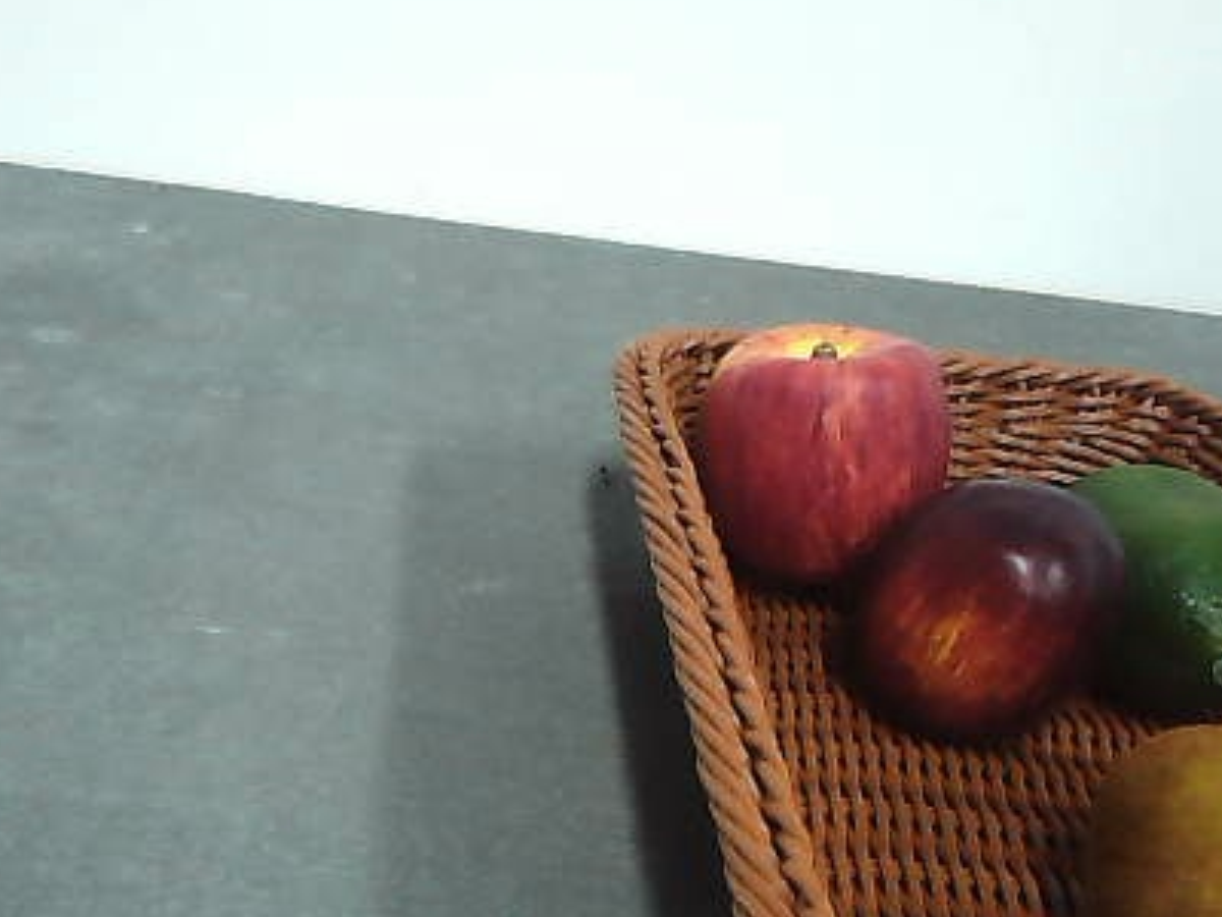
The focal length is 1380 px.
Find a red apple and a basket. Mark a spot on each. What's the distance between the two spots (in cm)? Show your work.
Red apple: pixel (823, 435), depth ≈ 36.2 cm
Basket: pixel (899, 866), depth ≈ 30.6 cm
Offset in the image plane ≈ 10.3 cm
Depth offset = 36.2 - 30.6 = 5.6 cm
Straight-line distance = √(offset in the image plane² + depth offset²) = √(10.3² + 5.6²) = 11.7 cm
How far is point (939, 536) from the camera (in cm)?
33.1
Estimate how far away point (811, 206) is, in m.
0.703
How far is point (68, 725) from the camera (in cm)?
32.8
